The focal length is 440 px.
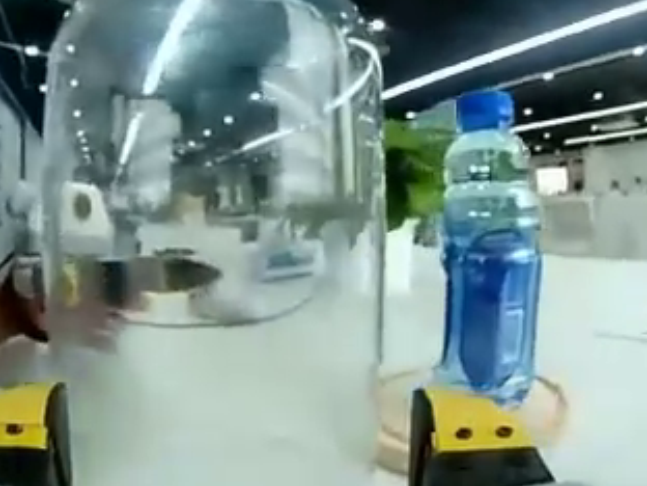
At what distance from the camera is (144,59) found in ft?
0.408

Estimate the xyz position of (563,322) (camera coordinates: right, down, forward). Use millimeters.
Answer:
(319, 114, 514)

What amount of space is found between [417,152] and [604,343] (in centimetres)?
39.9

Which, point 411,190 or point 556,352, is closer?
point 556,352

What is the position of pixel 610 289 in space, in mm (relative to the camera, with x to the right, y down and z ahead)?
(515, 101, 658)

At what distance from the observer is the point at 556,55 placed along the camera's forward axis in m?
3.995

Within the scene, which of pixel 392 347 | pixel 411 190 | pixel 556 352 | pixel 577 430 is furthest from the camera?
pixel 411 190

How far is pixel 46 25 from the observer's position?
10.546 feet

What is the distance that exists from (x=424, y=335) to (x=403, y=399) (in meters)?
0.228

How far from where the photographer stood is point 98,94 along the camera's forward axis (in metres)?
0.125

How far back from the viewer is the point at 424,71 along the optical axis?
462.6 cm

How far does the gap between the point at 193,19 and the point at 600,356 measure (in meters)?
0.454

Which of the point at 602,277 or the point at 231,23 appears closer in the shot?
the point at 231,23

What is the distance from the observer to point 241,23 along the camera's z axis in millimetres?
131

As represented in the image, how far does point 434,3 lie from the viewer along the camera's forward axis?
3384 mm

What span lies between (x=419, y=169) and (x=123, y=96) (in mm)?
576

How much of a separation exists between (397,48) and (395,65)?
341mm

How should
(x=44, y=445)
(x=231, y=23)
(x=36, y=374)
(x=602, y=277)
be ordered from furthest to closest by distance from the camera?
(x=602, y=277) > (x=36, y=374) > (x=231, y=23) > (x=44, y=445)

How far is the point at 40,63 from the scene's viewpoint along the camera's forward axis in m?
3.861

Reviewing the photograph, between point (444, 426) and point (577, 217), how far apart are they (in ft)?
10.053

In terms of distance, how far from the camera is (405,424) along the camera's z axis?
0.262 metres

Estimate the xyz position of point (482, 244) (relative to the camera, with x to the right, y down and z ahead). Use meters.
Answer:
(0.094, 0.003, 0.248)

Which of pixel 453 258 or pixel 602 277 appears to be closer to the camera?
pixel 453 258
